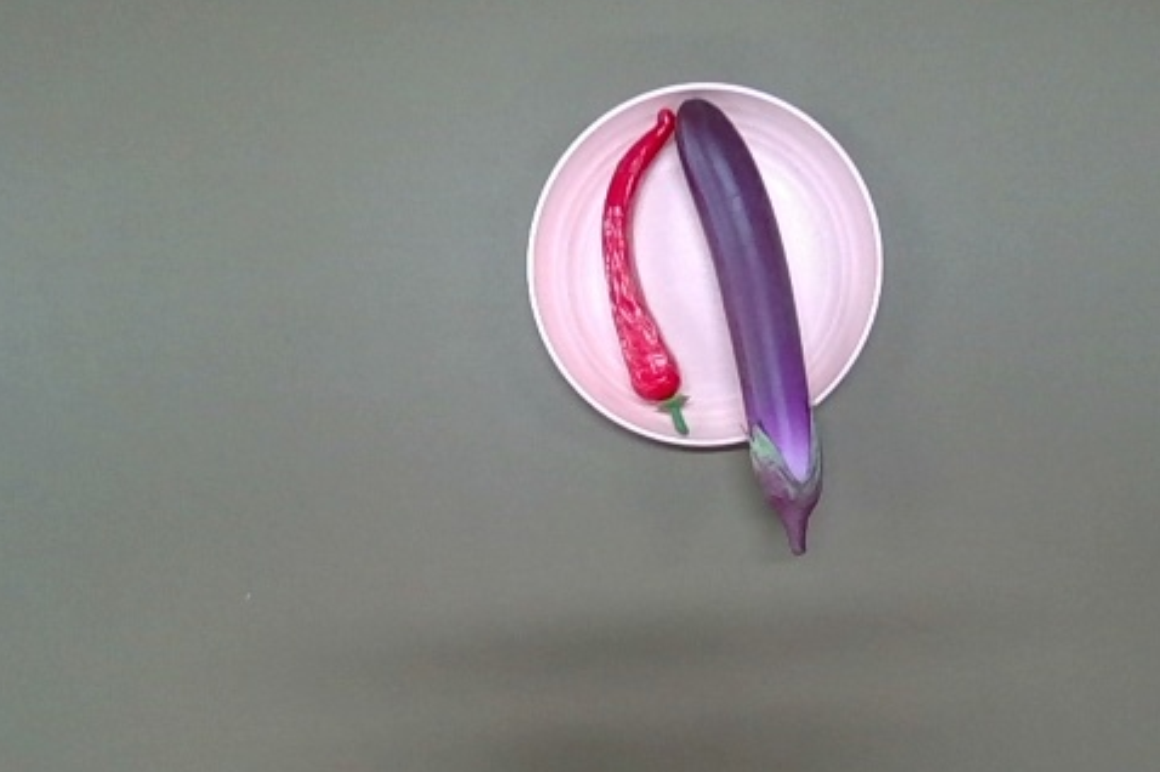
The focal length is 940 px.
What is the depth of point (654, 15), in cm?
52.8
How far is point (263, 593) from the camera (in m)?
0.571
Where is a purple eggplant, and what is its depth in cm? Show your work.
Location: (729, 193)
Edge pixels: (708, 102), (807, 523)
Size in pixels = sqrt((807 - 708)^2 + (523 - 102)^2) = 432 px
True size: about 23.0 cm
Distance from the camera = focal length * true size / size in pixels = 940 * 23.0 / 432 = 50.0 cm
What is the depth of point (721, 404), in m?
0.547
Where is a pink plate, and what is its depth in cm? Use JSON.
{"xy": [821, 195], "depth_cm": 52.7}
